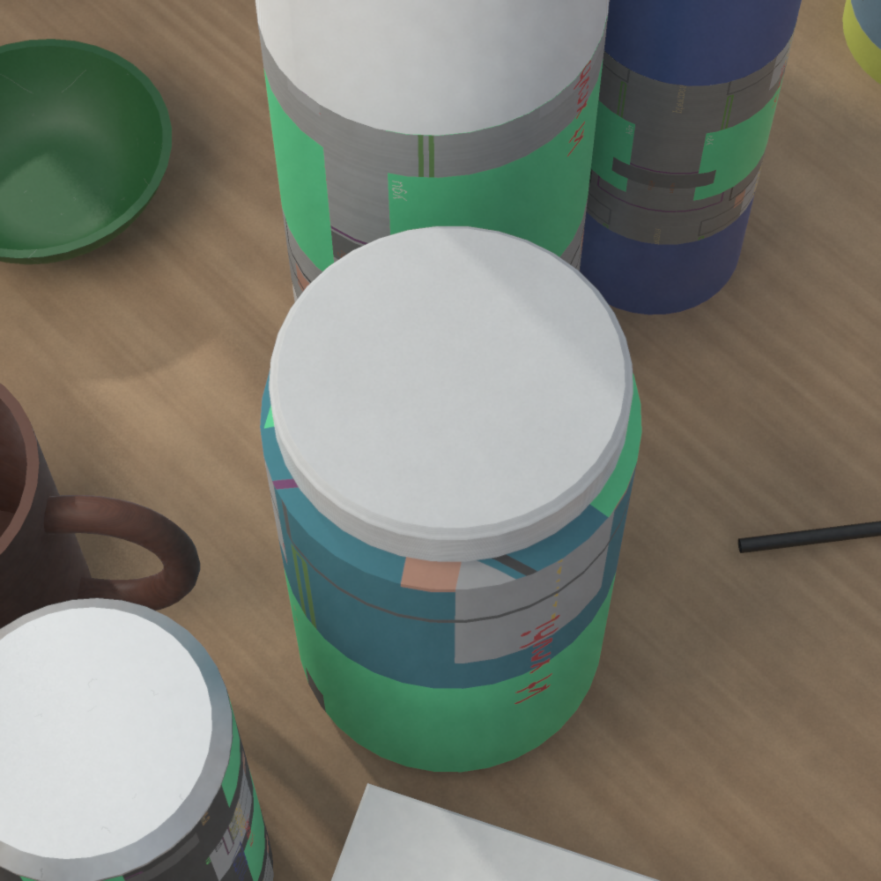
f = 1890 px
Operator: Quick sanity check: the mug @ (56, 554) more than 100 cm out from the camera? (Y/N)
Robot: N
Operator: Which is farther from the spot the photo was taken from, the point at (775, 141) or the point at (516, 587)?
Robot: the point at (775, 141)
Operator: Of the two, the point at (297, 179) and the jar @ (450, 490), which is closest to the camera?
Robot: the jar @ (450, 490)
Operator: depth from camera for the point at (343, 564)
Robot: 42.5 cm
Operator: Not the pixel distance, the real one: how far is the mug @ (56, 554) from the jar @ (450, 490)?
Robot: 14.4 cm
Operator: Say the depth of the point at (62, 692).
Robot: 41.8 cm
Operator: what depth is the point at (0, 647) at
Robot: 42.4 cm
